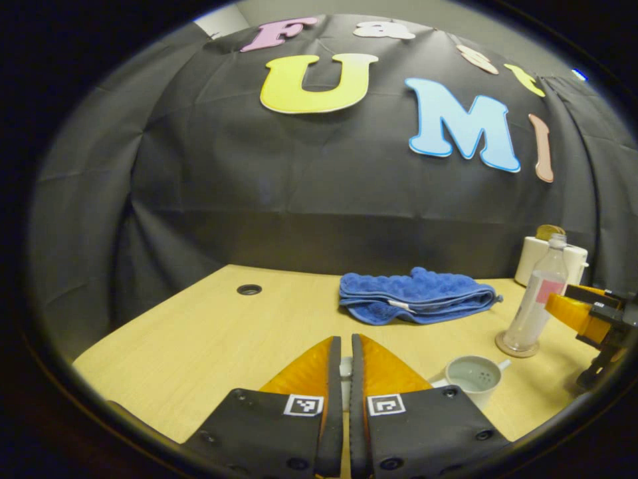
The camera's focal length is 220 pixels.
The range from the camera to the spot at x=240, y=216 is 0.56 m.
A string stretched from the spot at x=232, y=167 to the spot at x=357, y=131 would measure 0.35 m.
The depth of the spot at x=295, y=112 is 0.48 m.
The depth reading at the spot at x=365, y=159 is 0.50 m.
